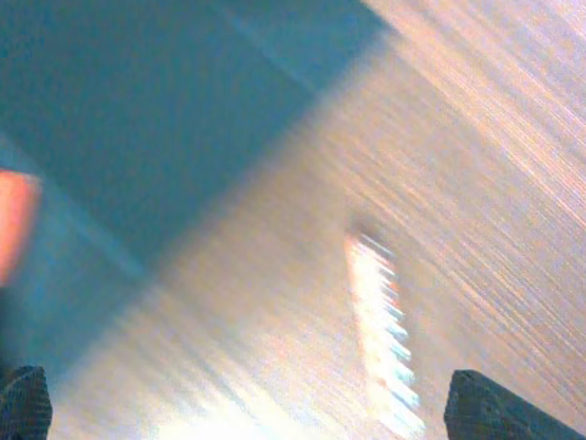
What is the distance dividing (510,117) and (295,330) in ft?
0.729

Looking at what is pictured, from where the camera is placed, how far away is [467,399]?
3.53 inches

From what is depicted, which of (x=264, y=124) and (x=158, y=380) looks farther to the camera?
(x=264, y=124)

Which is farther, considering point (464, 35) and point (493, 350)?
point (464, 35)

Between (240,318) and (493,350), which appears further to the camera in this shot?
(493,350)

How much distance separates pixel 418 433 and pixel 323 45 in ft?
0.902

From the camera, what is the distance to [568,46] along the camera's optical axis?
1.231 ft

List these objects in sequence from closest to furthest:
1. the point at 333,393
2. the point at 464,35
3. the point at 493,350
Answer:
the point at 333,393 < the point at 493,350 < the point at 464,35

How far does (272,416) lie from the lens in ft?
0.987

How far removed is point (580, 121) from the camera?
0.370 meters

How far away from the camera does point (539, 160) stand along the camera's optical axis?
0.359m

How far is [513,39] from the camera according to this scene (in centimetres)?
36.7

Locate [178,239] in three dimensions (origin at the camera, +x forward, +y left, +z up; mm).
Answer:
(302, 76, -13)

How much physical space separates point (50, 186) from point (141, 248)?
0.233ft

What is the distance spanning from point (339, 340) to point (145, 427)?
137mm

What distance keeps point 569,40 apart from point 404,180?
17.6 cm

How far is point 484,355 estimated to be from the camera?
33.4cm

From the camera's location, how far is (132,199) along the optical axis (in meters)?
0.299

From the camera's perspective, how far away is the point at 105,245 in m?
0.291

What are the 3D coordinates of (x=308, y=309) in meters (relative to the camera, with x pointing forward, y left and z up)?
(0.313, -0.009, -0.060)

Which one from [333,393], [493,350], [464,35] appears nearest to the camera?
[333,393]

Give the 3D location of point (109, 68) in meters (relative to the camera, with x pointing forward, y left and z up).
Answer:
(0.304, 0.124, 0.103)

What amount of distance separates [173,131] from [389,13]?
0.182 m
